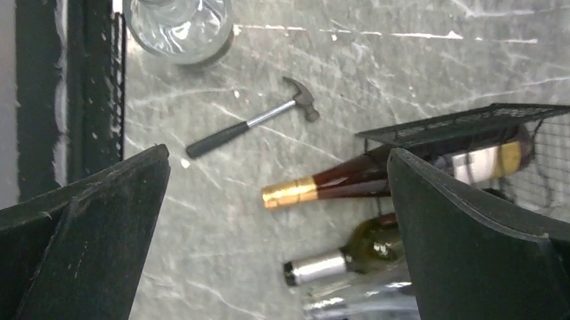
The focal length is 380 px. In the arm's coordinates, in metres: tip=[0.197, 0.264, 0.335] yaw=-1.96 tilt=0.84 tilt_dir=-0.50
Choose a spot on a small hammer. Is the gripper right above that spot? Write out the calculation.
Small hammer: pixel (303, 99)
Spot straight below the gripper: (254, 116)
Gap right in the image ≈ 0.059 m
Gap up in the image ≈ 0.021 m
Image right, in the arm's axes = (cos(yaw), sin(yaw)) = (cos(-1.96), sin(-1.96)) = (-0.379, -0.925)
Image up, in the arm's axes = (-sin(yaw), cos(yaw)) = (0.925, -0.379)
Move = gap right * image right + gap up * image up = 0.059 * (-0.379, -0.925) + 0.021 * (0.925, -0.379) = (-0.003, -0.063) m
Goal = tip + move = (0.197, 0.264) + (-0.003, -0.063) = (0.194, 0.201) m
Distance to move = sqrt((-0.003)^2 + (-0.063)^2) = 0.063 m
Lined up (within 0.02 m)? 0.063 >= 0.02, so no
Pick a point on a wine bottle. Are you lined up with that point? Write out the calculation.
Wine bottle: pixel (487, 155)
Spot straight below the gripper: (254, 116)
Gap right in the image ≈ 0.262 m
Gap up in the image ≈ -0.043 m
Image right, in the arm's axes = (cos(yaw), sin(yaw)) = (cos(-1.96), sin(-1.96)) = (-0.379, -0.925)
Image up, in the arm's axes = (-sin(yaw), cos(yaw)) = (0.925, -0.379)
Move = gap right * image right + gap up * image up = 0.262 * (-0.379, -0.925) + (-0.043) * (0.925, -0.379) = (-0.139, -0.226) m
Goal = tip + move = (0.197, 0.264) + (-0.139, -0.226) = (0.058, 0.038) m
Distance to move = sqrt((-0.139)^2 + (-0.226)^2) = 0.265 m
Lined up (within 0.02 m)? 0.265 >= 0.02, so no
